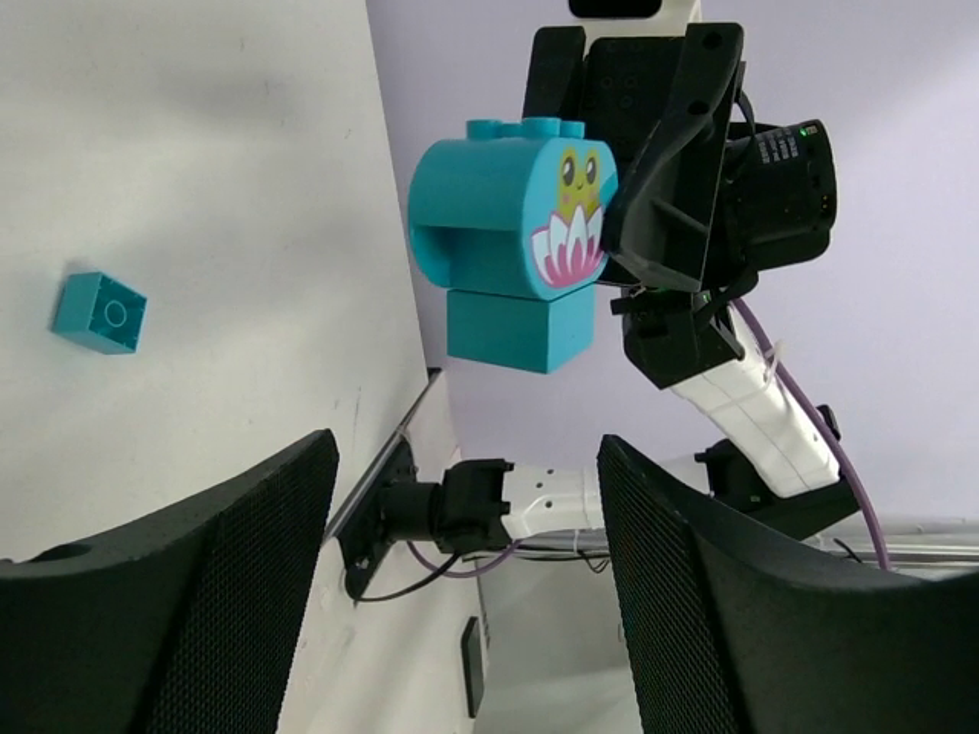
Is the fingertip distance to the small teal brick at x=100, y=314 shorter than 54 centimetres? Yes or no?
yes

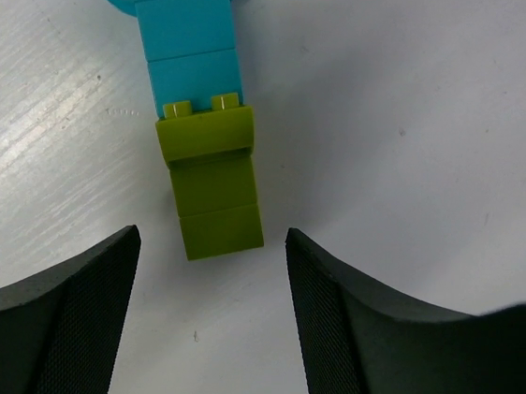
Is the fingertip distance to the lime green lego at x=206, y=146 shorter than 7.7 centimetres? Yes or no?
yes

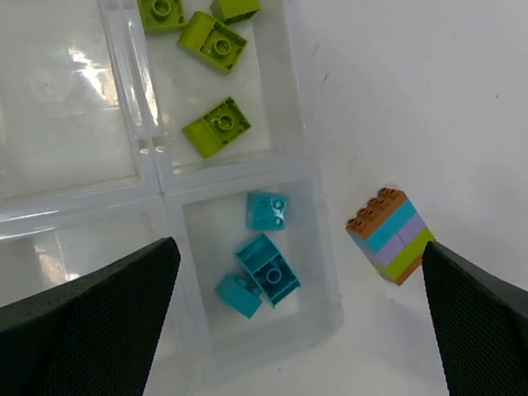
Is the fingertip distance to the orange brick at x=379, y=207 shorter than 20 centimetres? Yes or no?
no

